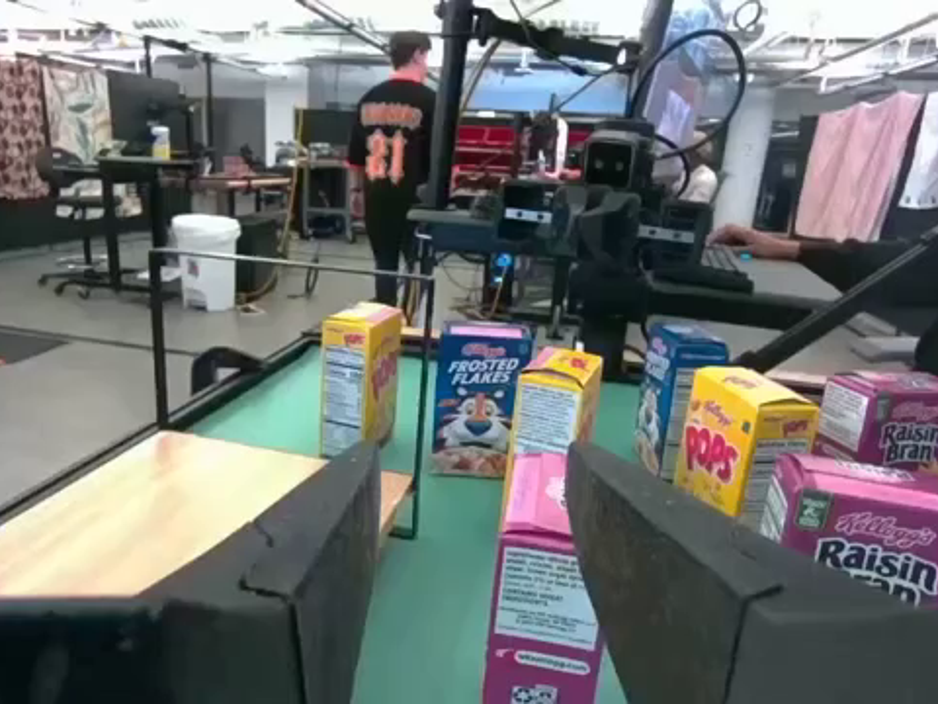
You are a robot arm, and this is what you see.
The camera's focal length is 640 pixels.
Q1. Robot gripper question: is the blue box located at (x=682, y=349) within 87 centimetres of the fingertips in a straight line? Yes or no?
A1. Yes.

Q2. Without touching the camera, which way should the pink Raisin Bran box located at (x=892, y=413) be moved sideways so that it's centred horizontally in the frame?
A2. Left.

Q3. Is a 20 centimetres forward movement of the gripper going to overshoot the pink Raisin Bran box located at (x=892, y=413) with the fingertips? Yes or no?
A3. No.

